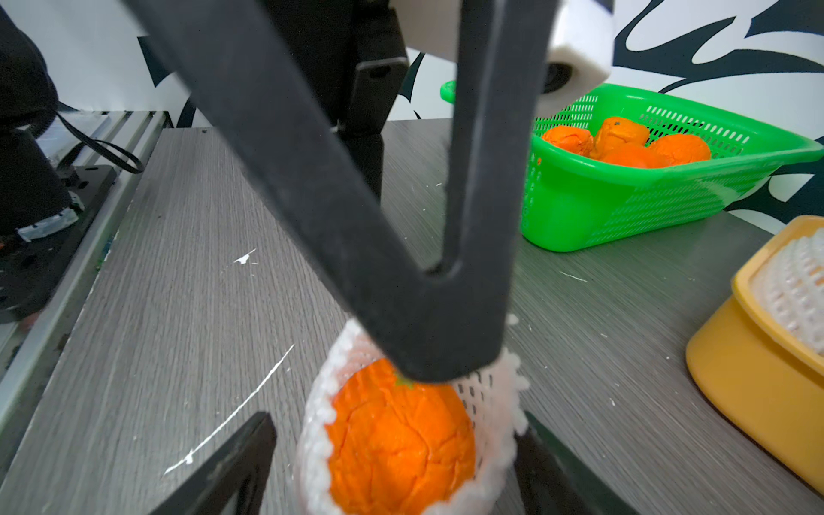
- is the green basket at column 590, row 202 on the gripper's right side
- Yes
- how much to nudge the hand left or right for the orange at column 401, row 437
- Right: 0.1 centimetres
- Tell me how much farther the gripper must advance to line up with the green basket at column 590, row 202.
- 16.4 centimetres
